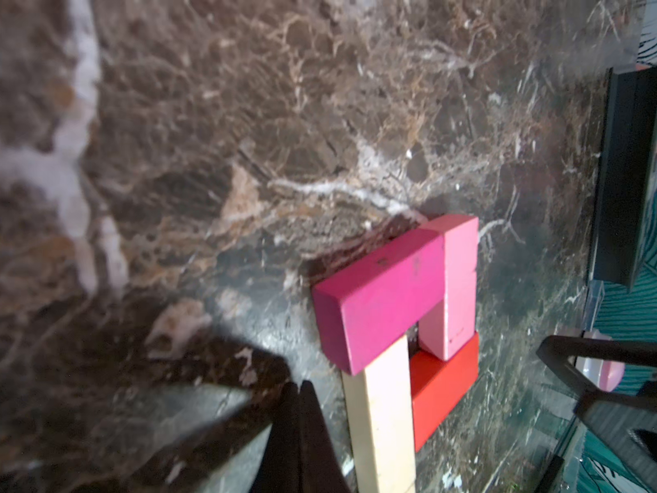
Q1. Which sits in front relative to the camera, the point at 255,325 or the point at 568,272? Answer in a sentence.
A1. Between the point at 255,325 and the point at 568,272, the one closer to the camera is the point at 255,325.

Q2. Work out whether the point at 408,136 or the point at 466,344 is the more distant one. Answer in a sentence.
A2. Comparing how far the point at 408,136 and the point at 466,344 are from the camera, the farther is the point at 466,344.

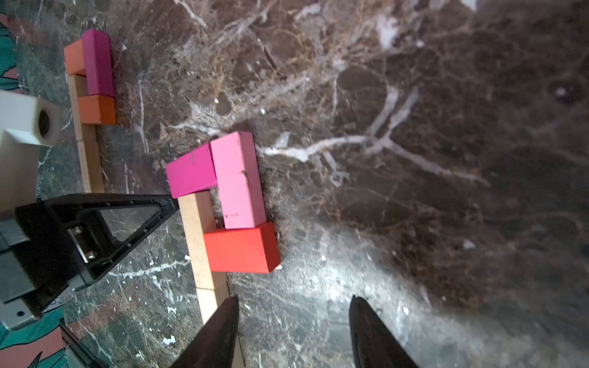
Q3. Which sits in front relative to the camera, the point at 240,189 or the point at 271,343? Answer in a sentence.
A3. Between the point at 240,189 and the point at 271,343, the one closer to the camera is the point at 240,189.

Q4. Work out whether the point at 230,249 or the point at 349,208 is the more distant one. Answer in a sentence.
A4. Comparing how far the point at 230,249 and the point at 349,208 are from the camera, the farther is the point at 230,249.

